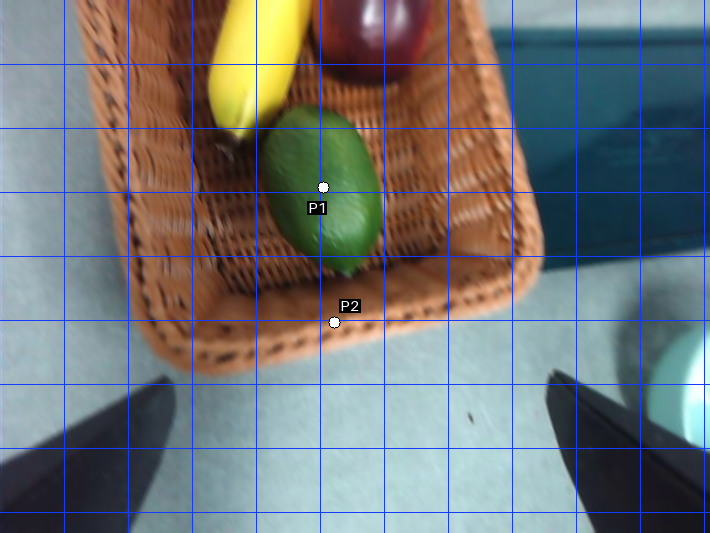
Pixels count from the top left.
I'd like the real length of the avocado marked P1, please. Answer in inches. roughly 3.5 in
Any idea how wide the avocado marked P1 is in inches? roughly 2.3 in
